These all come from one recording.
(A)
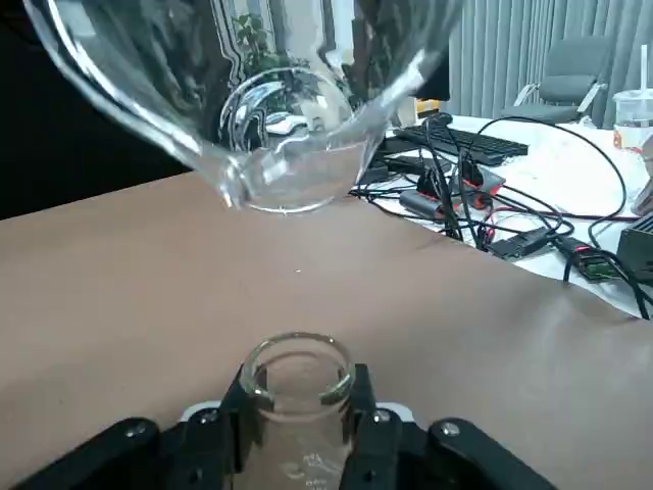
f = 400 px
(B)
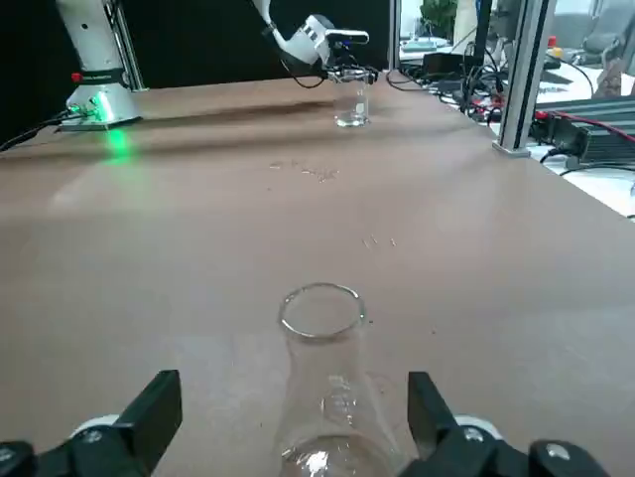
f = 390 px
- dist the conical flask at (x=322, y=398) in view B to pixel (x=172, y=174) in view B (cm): 58.7
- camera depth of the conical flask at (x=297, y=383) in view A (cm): 15.4
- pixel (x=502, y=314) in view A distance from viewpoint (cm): 40.6
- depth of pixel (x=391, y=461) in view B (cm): 24.5
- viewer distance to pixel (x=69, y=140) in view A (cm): 100.6
